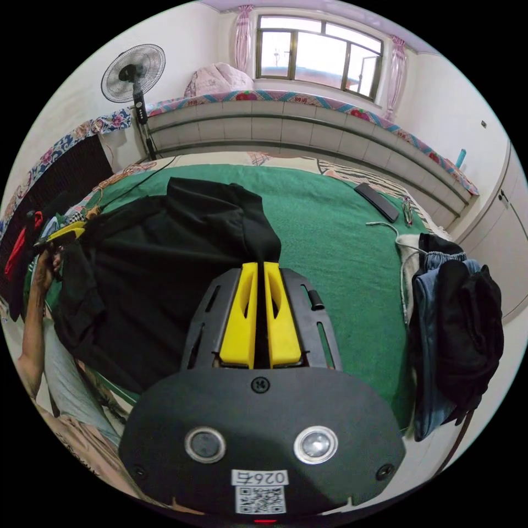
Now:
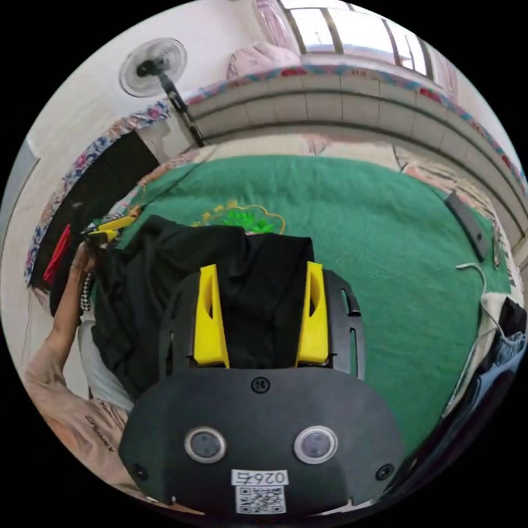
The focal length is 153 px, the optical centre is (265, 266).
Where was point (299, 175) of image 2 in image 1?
[245, 178]
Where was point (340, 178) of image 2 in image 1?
[275, 179]
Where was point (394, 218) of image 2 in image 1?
[313, 200]
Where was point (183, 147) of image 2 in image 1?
[136, 159]
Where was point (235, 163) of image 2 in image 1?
[193, 169]
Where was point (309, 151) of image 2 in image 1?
[252, 163]
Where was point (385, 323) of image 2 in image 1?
[317, 254]
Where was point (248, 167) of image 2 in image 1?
[205, 173]
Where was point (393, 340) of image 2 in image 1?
[326, 264]
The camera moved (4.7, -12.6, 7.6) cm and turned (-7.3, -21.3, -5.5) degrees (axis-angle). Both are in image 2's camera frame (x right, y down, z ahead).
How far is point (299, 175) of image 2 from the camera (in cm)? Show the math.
In image 1: (245, 178)
Lens distortion: too large to triangulate
Depth ≈ 33.5 cm
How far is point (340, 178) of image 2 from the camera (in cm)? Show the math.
In image 1: (275, 179)
Lens distortion: too large to triangulate
Depth ≈ 29.6 cm
